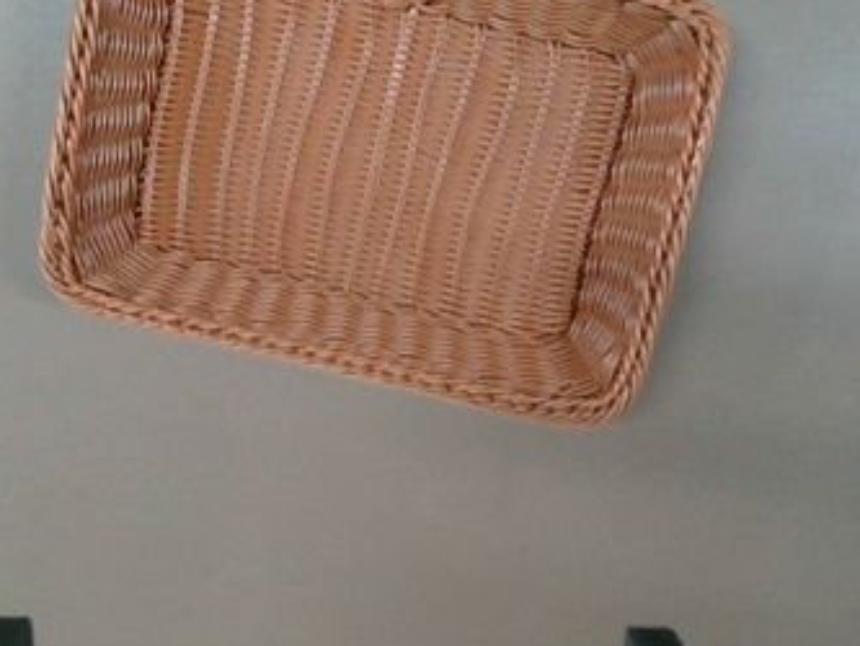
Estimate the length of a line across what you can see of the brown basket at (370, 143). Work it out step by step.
Physical size ~ 34.5 cm
Opposite edges: (68, 71), (688, 219)
Size in pixels = sqrt((688 - 68)**2 + (219 - 71)**2) = 637 px
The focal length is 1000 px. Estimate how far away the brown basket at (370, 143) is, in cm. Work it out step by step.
Distance = focal length * physical size / size in pixels = 1000 * 34.5 / 637 = 54.2 cm
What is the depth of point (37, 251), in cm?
61.4
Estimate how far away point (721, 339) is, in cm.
62.0
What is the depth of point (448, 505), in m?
0.639
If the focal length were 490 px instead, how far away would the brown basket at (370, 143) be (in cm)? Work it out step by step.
Distance = focal length * physical size / size in pixels = 490 * 34.5 / 637 = 26.5 cm
